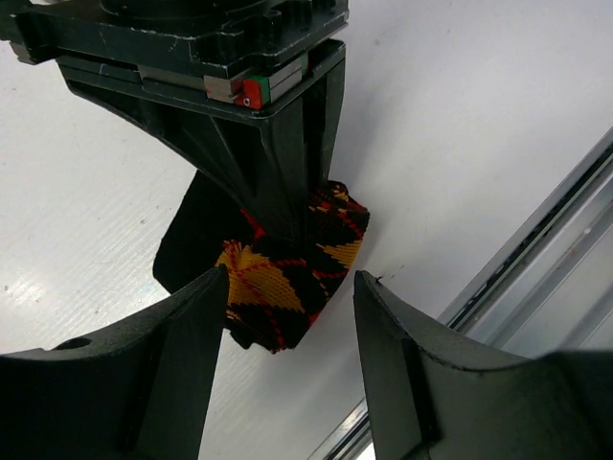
Q1. What's the camera depth reading for the argyle sock?
A1. 18 centimetres

Q2. Does the direction the gripper faces take it within 1 centimetre of the argyle sock? Return a boolean.
A2. false

